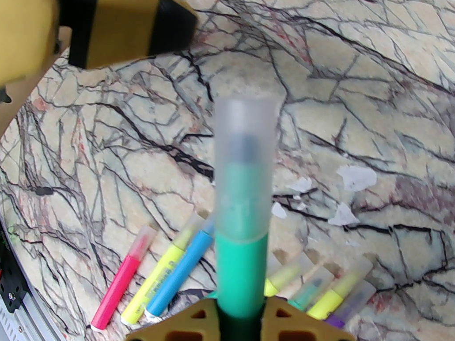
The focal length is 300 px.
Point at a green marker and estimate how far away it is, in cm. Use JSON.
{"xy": [245, 123], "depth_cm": 6.5}
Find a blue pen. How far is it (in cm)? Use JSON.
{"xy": [202, 240], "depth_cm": 24.5}
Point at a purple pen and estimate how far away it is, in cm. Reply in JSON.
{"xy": [365, 290], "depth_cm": 19.6}
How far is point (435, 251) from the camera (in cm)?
19.3
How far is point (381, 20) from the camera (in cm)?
32.1
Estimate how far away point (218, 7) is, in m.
0.42
